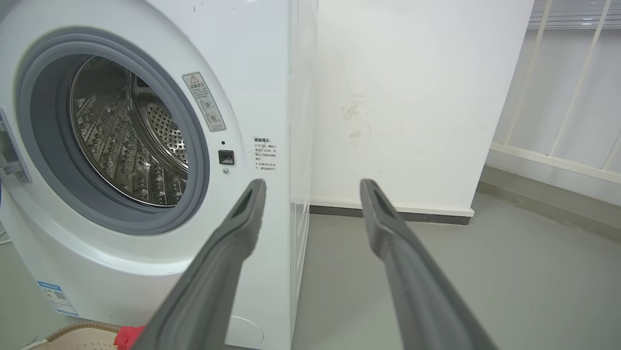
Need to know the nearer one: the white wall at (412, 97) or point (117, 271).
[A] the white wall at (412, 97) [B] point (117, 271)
B

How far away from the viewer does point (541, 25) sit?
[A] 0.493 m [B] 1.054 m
B

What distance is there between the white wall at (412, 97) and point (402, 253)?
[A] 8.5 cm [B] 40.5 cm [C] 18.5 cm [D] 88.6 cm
D

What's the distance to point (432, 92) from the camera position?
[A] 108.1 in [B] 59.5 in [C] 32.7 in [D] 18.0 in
C

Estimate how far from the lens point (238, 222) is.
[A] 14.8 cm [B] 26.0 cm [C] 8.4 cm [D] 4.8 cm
C

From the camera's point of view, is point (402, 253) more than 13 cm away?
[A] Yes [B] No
B

